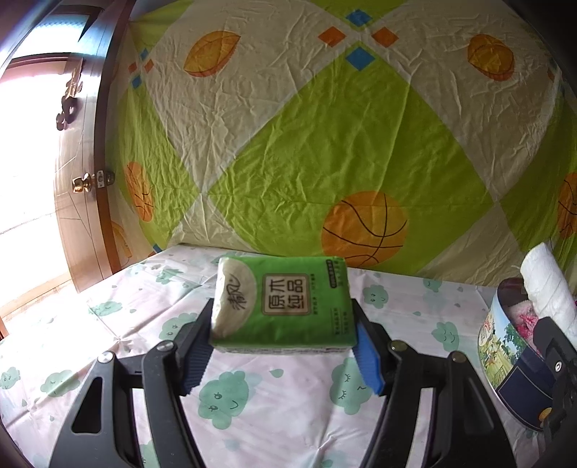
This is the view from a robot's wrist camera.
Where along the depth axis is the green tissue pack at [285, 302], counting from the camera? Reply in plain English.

The camera is 0.10 m from the green tissue pack at [285, 302].

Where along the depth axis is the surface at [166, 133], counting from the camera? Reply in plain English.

The camera is 0.41 m from the surface at [166, 133].

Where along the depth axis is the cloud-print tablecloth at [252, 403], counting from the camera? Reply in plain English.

The camera is 0.16 m from the cloud-print tablecloth at [252, 403].

